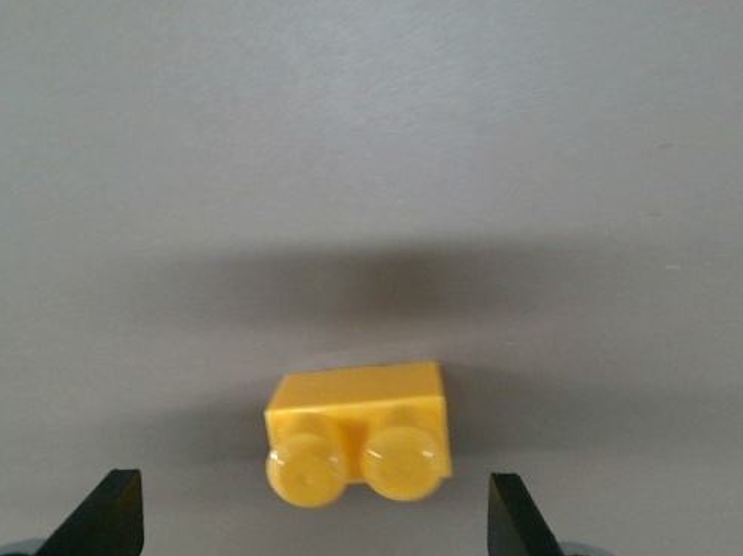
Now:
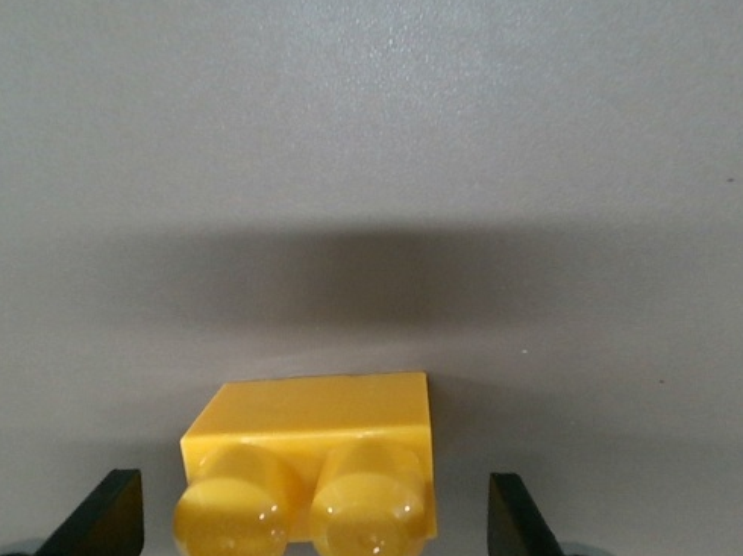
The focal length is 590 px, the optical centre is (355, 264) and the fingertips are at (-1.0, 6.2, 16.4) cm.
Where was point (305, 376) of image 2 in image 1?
[348, 367]
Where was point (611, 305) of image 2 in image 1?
[582, 303]
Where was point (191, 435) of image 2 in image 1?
[271, 409]
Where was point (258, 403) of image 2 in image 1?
[316, 387]
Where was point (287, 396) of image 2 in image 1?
[336, 381]
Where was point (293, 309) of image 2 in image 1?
[335, 316]
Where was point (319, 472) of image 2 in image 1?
[365, 431]
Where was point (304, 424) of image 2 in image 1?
[351, 399]
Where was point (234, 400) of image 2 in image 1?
[297, 385]
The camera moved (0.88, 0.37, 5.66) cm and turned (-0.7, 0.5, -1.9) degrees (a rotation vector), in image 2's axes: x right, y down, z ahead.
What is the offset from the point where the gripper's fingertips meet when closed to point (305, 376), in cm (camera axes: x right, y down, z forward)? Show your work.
In image 1: (348, 367)
Lens distortion: small
With the camera's turn undone = (348, 367) rotated by (0.7, -0.5, 1.9) degrees = (340, 359)
Disparity in x = 340 - 305 = 35 px
Pixels from centre = 340 - 355 = -15 px
Depth = (focal length × move right - pixels from centre × move ahead) / disparity = (590 × 0.88 - (-15) × 5.66) / 35 = (519.2 - (-84.9)) / 35 = 604.1 / 35 = 17.3 cm
Right of the camera = (x - centre x) × depth / focal length = (305 - 355) × 17.3 / 590 = -1.5 cm
Down from the camera = (y - centre y) × depth / focal length = (376 - 264) × 17.3 / 590 = 3.3 cm
From the fingertips = (right, down, depth) - fingertips = (-1.5, 3.3, 17.3) - (-1.0, 6.2, 16.4) = (-0.5, -2.9, 0.9) cm
Is that point where the fingertips would close? no
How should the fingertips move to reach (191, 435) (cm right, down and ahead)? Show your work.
In image 1: (271, 409)
Lens distortion: small
With the camera's turn undone = (271, 409) rotated by (0.7, -0.5, 1.9) degrees = (261, 399)
Disparity in x = 261 - 191 = 70 px
Pixels from centre = 261 - 355 = -94 px
Depth = (focal length × move right - pixels from centre × move ahead) / disparity = (590 × 0.88 - (-94) × 5.66) / 70 = (519.2 - (-532.04)) / 70 = 1051.24 / 70 = 15.0 cm
Right of the camera = (x - centre x) × depth / focal length = (191 - 355) × 15.0 / 590 = -4.2 cm
Down from the camera = (y - centre y) × depth / focal length = (435 - 264) × 15.0 / 590 = 4.3 cm
From the fingertips = (right, down, depth) - fingertips = (-4.2, 4.3, 15.0) - (-1.0, 6.2, 16.4) = (-3.2, -1.9, -1.4) cm
Is that point where the fingertips would close? no
